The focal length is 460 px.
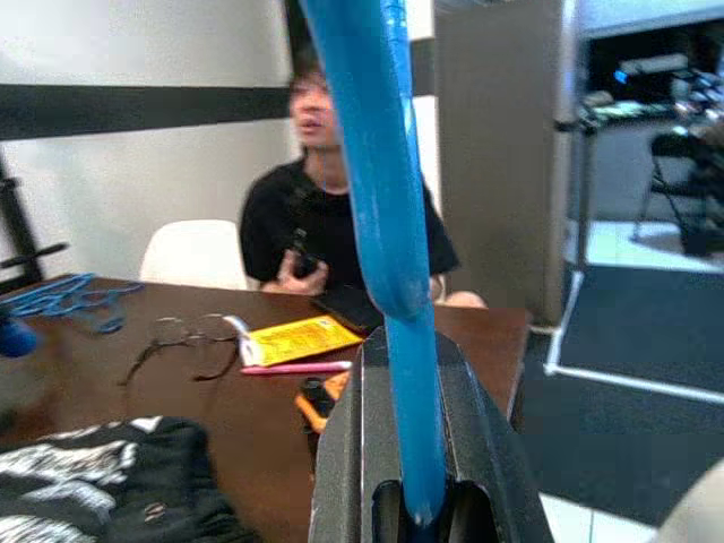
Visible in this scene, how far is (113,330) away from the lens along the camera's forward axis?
0.737m

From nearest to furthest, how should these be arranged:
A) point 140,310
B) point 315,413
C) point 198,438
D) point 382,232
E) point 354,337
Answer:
1. point 382,232
2. point 315,413
3. point 198,438
4. point 354,337
5. point 140,310

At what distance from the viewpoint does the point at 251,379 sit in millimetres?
547

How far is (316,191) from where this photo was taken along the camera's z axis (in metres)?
0.950

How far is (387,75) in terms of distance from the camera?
0.051 metres

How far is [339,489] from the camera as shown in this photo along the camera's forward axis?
6.7 cm

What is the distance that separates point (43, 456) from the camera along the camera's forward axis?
372 mm

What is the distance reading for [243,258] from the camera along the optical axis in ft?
3.384

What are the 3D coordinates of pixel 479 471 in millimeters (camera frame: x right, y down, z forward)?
(18, 31, 68)

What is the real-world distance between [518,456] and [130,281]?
3.413 ft

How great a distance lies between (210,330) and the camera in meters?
0.690

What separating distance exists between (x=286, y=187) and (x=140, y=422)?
634 millimetres

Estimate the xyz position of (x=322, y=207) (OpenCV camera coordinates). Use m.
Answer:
(-0.079, -0.120, 0.950)

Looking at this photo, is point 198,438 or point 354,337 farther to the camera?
point 354,337

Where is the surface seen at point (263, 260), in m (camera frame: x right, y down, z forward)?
(-0.214, -0.011, 1.001)

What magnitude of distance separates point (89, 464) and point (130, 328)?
40.8cm

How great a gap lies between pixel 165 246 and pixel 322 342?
2.273 ft

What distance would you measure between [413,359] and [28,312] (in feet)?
3.315

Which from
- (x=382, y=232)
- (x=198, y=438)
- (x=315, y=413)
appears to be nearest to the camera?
(x=382, y=232)

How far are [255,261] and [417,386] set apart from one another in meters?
0.975

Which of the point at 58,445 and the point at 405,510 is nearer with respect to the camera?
the point at 405,510

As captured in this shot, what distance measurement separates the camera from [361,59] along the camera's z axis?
50mm

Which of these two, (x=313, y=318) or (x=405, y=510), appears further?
(x=313, y=318)
